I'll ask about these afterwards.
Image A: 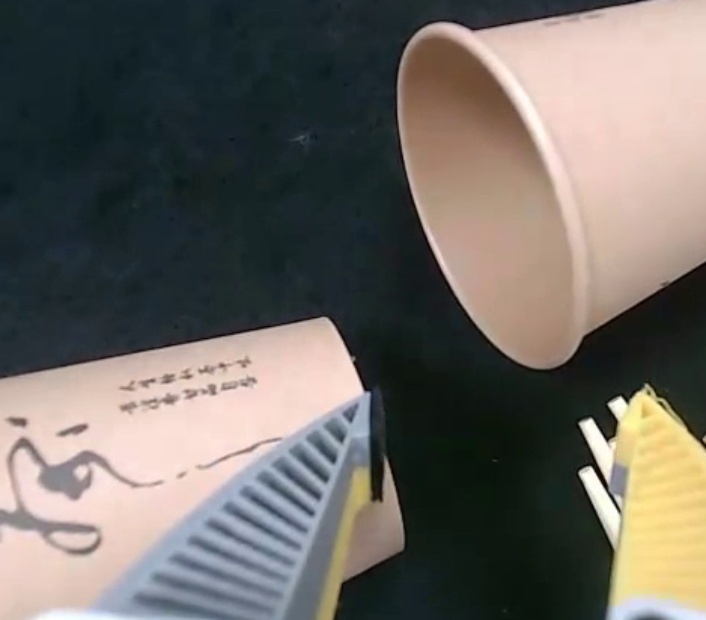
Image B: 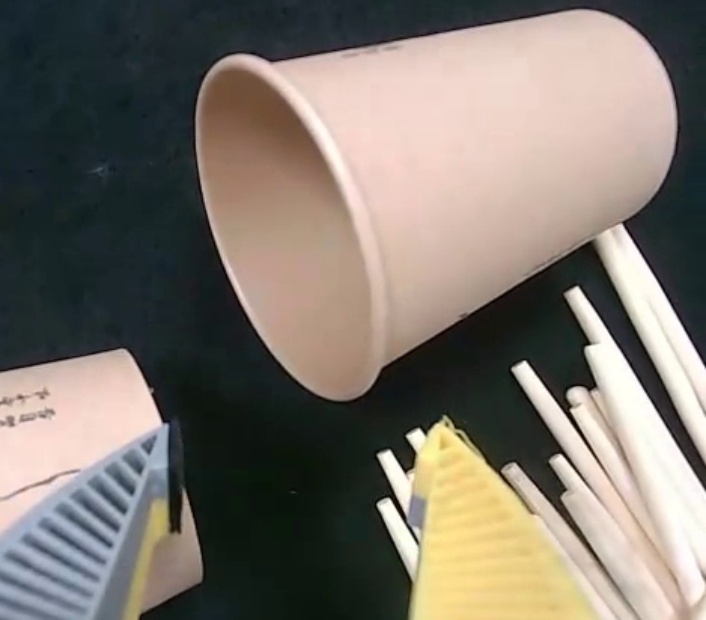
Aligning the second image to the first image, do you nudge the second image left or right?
right
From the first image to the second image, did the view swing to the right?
yes
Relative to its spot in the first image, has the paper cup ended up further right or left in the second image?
left
